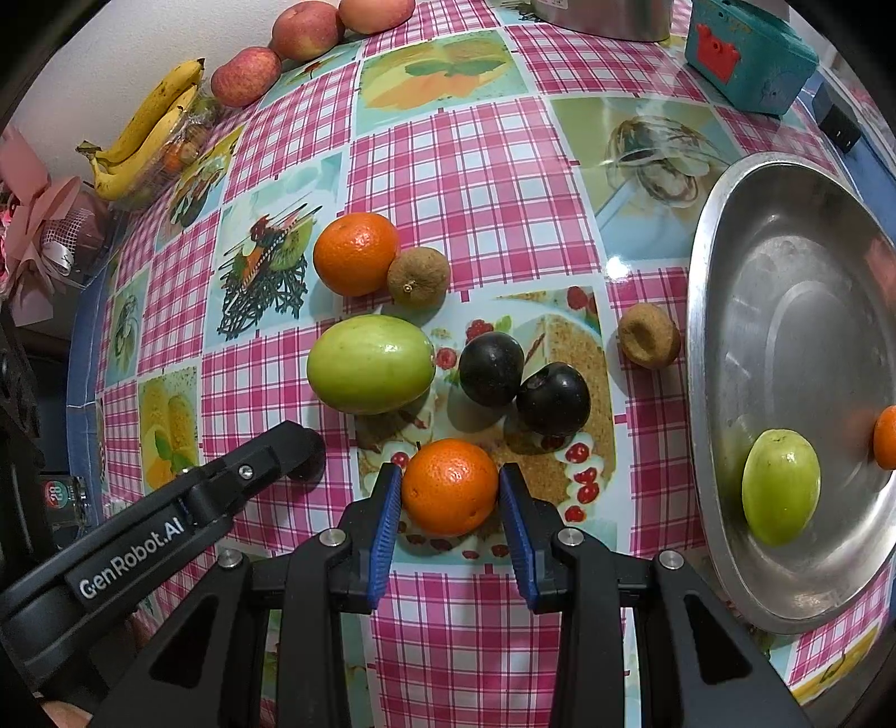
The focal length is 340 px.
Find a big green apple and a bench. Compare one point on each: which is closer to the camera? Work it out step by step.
Big green apple: pixel (371, 363), depth ≈ 11.9 cm
Bench: pixel (476, 185), depth ≈ 15.0 cm
Depths: 11.9 < 15.0
Closer to the camera: big green apple
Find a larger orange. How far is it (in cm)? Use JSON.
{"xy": [354, 253], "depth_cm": 13.0}
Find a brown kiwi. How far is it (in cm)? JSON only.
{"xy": [419, 276], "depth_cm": 12.9}
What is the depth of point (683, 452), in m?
0.116
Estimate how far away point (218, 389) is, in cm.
18.7
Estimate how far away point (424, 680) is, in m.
0.127
